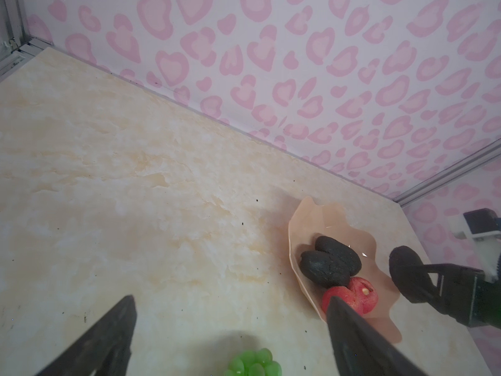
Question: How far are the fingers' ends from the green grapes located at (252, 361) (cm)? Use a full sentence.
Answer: The separation between the fingertips and the green grapes located at (252, 361) measures 20.5 cm.

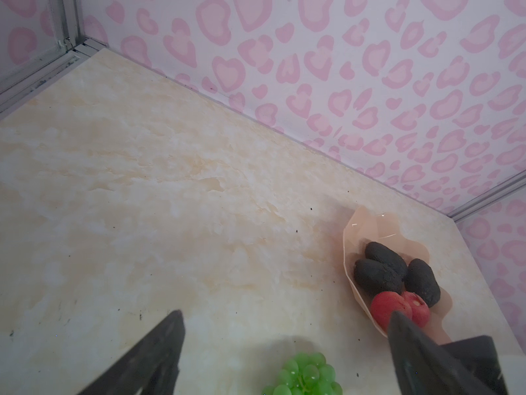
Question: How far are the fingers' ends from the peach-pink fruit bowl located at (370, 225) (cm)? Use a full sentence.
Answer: The separation between the fingertips and the peach-pink fruit bowl located at (370, 225) measures 41.4 cm.

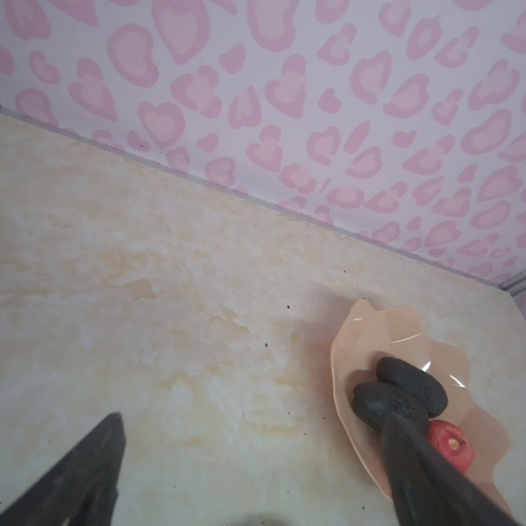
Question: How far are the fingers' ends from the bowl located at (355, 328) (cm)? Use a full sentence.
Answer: The separation between the fingertips and the bowl located at (355, 328) measures 33.9 cm.

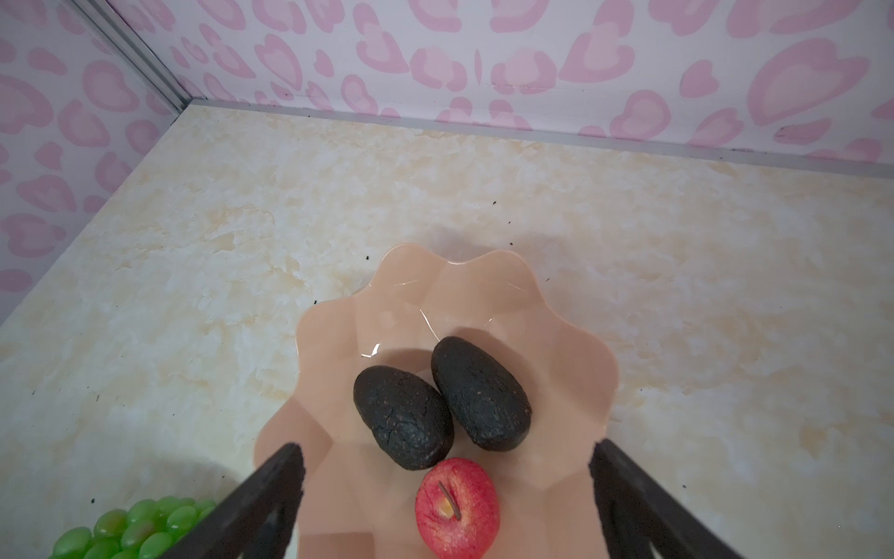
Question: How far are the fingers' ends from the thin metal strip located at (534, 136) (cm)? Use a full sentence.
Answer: The separation between the fingertips and the thin metal strip located at (534, 136) measures 39.0 cm.

